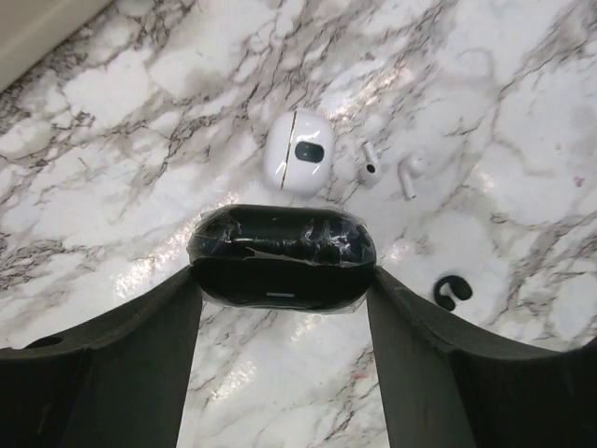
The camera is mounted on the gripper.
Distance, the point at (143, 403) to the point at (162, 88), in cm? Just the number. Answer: 21.9
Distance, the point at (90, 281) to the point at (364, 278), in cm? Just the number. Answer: 21.1
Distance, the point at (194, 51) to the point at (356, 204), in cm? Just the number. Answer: 15.5
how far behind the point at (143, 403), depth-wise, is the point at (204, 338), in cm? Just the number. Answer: 17.0
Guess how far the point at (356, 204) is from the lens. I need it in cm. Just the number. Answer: 26.4
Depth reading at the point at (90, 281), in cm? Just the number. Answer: 25.4
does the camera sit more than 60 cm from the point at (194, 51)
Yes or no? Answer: No.
